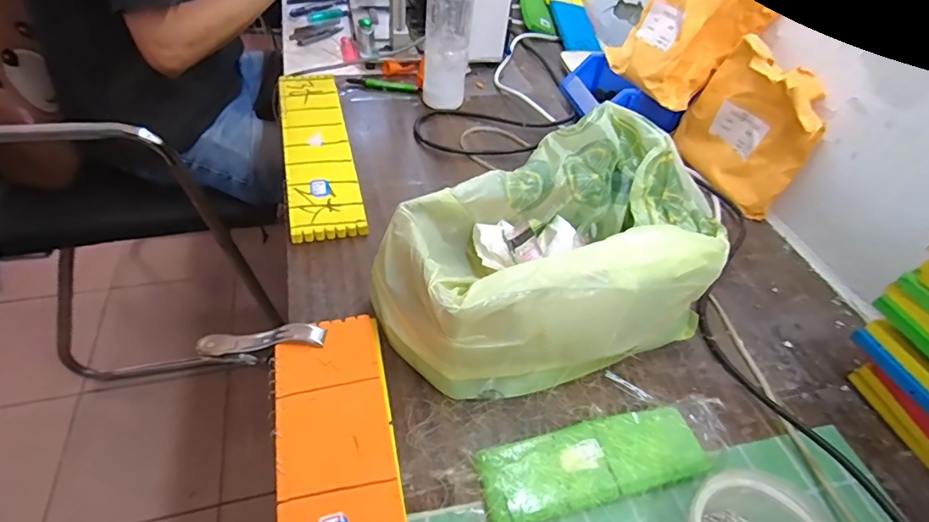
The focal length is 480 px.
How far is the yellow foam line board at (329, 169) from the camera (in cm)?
63.3
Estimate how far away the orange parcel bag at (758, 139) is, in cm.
60.3
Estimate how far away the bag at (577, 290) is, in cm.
45.2
